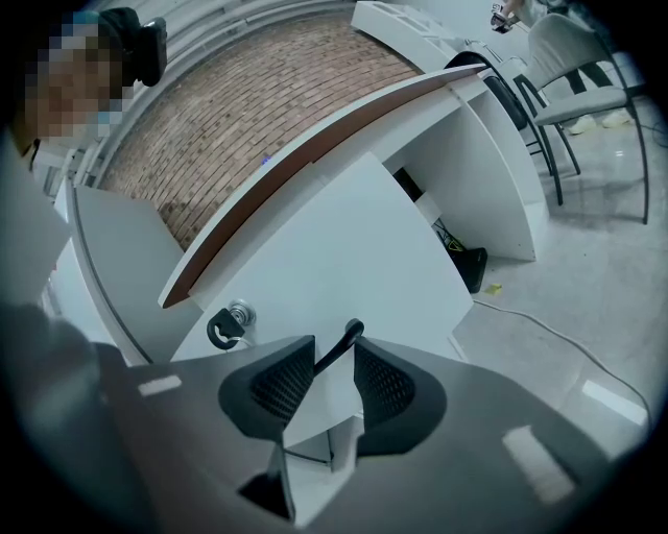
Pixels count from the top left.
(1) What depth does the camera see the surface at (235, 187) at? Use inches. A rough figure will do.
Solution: Approx. 28 in.
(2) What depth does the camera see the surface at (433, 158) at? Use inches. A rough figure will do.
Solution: Approx. 20 in.
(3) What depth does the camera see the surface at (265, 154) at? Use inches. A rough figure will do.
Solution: Approx. 28 in.
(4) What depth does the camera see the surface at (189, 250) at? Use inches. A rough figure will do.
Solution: Approx. 7 in.
